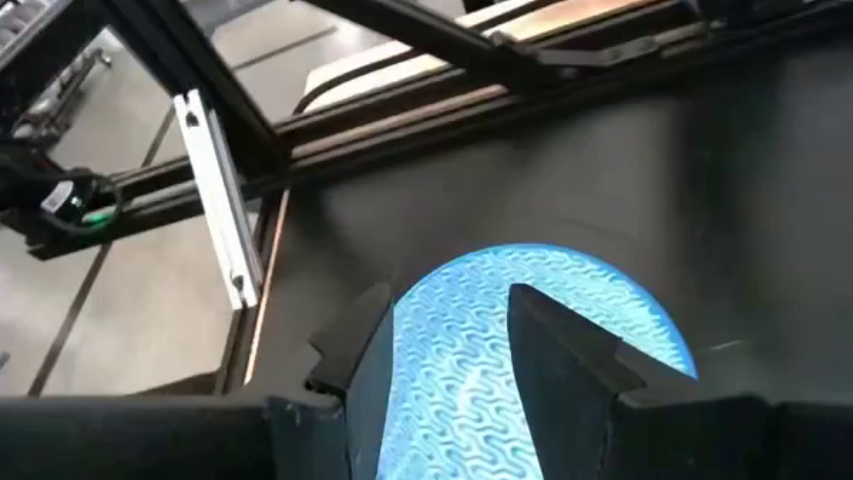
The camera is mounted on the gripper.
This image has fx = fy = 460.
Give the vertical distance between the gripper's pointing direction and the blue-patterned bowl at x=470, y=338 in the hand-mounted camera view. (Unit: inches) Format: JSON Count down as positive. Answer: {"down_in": 2.9}
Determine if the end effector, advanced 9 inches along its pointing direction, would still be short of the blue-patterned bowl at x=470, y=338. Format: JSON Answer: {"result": false}
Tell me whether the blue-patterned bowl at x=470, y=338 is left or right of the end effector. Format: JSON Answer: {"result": "right"}
